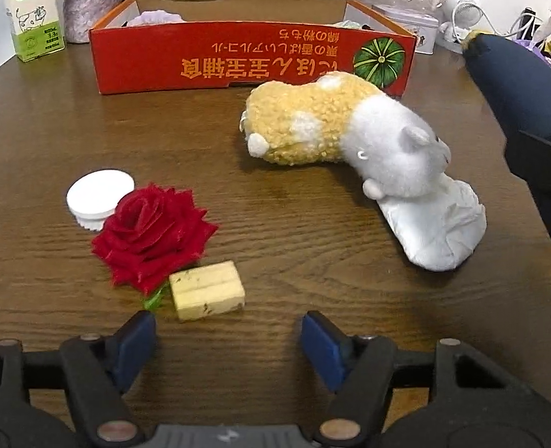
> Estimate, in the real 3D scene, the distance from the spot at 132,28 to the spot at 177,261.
0.247 m
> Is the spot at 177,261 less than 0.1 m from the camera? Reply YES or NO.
NO
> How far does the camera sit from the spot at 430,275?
0.196 m
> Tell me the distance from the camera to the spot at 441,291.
0.189 m
